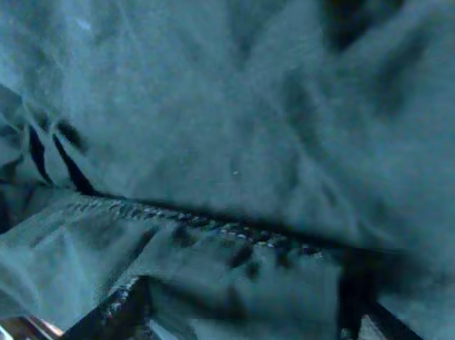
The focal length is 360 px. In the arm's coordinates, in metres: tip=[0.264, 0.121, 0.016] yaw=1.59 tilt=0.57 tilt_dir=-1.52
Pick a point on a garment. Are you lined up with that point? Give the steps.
Garment: at (452, 112)
Going straight down, the gripper lands at: (269, 268)
Offset right in the image ≈ 0.035 m
Offset up in the image ≈ 0.048 m
Image right, in the arm's axes = (cos(yaw), sin(yaw)) = (cos(1.59), sin(1.59)) = (-0.019, 1.000)
Image up, in the arm's axes = (-sin(yaw), cos(yaw)) = (-1.000, -0.019)
Move = offset right × image right + offset up × image up = 0.035 × (-0.019, 1.000) + 0.048 × (-1.000, -0.019) = (-0.049, 0.034) m
Target = tip + move = (0.264, 0.121) + (-0.049, 0.034) = (0.215, 0.155) m
Distance to move = √((-0.049)² + 0.034²) = 0.060 m
Lined up (within 0.02 m)? 0.060 ≥ 0.02, so no
